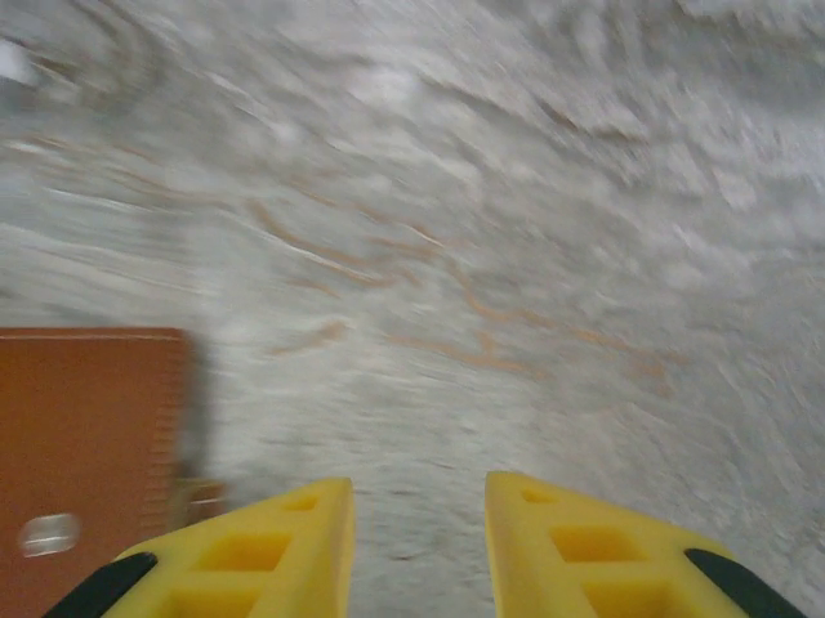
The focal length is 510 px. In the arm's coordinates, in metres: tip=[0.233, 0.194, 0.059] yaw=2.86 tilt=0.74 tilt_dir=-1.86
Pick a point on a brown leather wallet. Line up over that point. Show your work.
Brown leather wallet: pixel (93, 395)
Spot straight below the gripper: (418, 488)
Error right in the image ~ -0.092 m
Error up in the image ~ 0.026 m
Image right, in the arm's axes = (cos(yaw), sin(yaw)) = (cos(2.86), sin(2.86)) = (-0.961, 0.278)
Image up, in the arm's axes = (-sin(yaw), cos(yaw)) = (-0.278, -0.961)
Move = error right * image right + error up * image up = -0.092 * (-0.961, 0.278) + 0.026 * (-0.278, -0.961) = (0.081, -0.051) m
Goal = tip + move = (0.233, 0.194) + (0.081, -0.051) = (0.314, 0.143) m
Distance to move = sqrt(0.081**2 + (-0.051)**2) = 0.096 m
Lined up already (within 0.02 m)? 0.096 >= 0.02, so no
